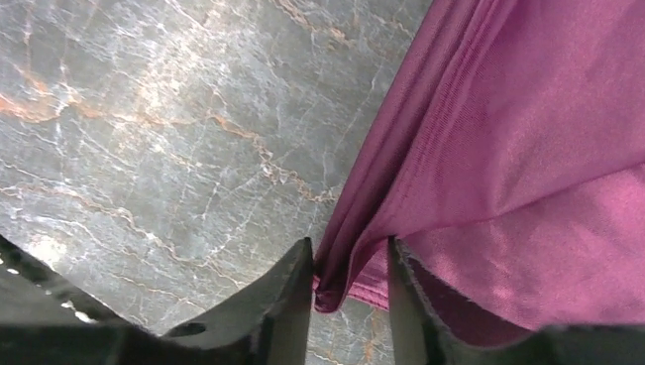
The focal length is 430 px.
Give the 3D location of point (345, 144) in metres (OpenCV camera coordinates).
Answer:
(0.009, -0.014, 0.160)

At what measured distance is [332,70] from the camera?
0.154m

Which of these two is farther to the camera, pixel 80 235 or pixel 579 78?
pixel 80 235

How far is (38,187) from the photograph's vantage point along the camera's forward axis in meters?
0.169

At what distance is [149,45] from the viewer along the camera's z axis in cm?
15.5

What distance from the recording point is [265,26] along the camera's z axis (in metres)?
0.151

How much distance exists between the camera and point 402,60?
152 millimetres

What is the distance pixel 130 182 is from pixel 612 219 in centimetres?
18.6

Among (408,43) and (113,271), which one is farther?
(113,271)

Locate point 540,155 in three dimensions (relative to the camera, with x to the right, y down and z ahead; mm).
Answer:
(81, -10, 153)

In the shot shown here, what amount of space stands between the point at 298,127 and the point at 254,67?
0.026 m

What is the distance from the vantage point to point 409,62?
148mm

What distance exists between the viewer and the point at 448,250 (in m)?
0.164

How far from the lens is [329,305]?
0.567 ft

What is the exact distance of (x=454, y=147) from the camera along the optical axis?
154 millimetres

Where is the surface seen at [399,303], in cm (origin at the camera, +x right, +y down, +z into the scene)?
(2.3, 3.6, 12.5)

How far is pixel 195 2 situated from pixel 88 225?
0.307ft

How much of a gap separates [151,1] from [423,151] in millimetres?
107

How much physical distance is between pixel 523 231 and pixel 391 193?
0.055m

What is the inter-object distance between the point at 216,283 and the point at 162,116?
6.8 centimetres

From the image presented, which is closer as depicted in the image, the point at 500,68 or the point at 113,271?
the point at 500,68
